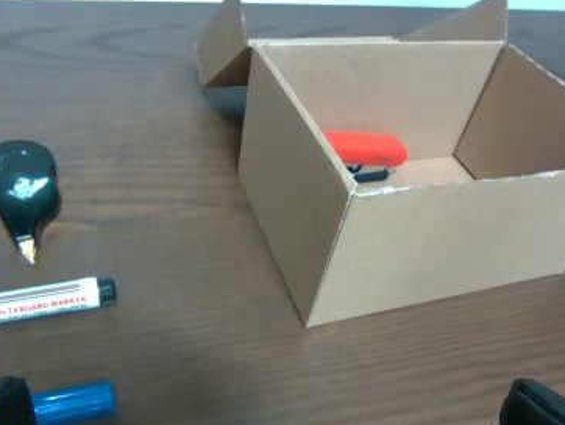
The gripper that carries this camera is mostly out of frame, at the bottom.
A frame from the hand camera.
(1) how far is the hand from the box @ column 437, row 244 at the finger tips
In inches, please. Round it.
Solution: About 7 in.
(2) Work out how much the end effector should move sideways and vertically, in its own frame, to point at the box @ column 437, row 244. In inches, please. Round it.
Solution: Right: 4 in; down: 2 in.
